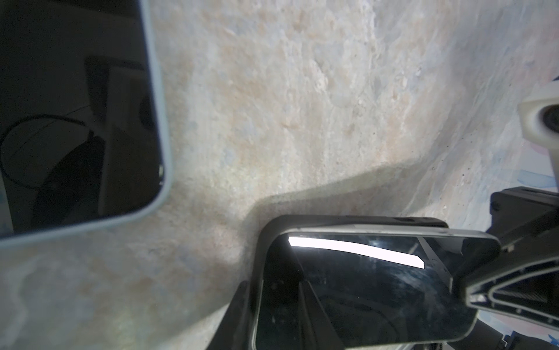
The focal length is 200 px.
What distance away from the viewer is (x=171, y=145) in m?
0.067

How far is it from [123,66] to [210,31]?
31 mm

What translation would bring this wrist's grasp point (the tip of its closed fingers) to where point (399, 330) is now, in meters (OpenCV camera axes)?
(0.074, 0.032, 0.020)

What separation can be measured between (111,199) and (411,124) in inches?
7.00

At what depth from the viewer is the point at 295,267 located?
8.9cm

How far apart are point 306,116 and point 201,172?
5.4 centimetres

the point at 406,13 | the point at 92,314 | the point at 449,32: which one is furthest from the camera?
the point at 449,32

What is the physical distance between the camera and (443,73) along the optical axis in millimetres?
149

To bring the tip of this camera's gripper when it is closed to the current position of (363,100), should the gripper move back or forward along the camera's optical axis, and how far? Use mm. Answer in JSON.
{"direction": "forward", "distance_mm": 17}

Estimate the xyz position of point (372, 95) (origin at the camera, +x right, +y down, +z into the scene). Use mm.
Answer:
(58, -46, 114)

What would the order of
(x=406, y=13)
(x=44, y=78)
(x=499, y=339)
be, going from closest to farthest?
1. (x=44, y=78)
2. (x=406, y=13)
3. (x=499, y=339)

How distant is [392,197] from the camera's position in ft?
0.509

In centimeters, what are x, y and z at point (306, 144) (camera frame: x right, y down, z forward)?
(1.6, -1.6, 9.7)

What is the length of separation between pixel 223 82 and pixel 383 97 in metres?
0.100

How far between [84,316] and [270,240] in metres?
0.068

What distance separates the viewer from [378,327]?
0.360 feet

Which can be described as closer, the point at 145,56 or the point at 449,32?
the point at 145,56

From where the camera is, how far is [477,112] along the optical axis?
0.204 m

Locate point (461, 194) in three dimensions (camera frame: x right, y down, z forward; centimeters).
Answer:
(23.8, 1.8, 24.6)

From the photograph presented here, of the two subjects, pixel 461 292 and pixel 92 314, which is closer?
pixel 92 314

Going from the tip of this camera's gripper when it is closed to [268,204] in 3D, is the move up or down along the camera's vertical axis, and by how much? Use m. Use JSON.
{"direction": "up", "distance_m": 0.040}

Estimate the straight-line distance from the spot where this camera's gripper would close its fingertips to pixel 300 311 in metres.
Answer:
0.016

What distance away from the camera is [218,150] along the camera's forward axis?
0.249 ft

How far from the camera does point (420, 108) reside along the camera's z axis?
145 mm

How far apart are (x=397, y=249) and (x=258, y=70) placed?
10.7cm

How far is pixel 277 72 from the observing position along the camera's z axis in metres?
0.081

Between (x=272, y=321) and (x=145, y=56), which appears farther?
(x=272, y=321)
